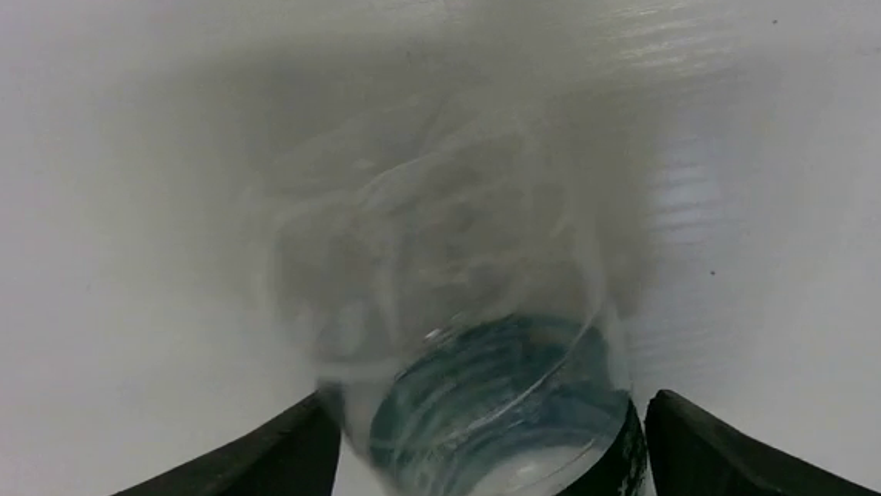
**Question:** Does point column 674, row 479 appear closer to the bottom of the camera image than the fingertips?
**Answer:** yes

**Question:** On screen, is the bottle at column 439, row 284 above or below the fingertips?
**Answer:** above

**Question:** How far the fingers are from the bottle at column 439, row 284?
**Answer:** 1.3 inches

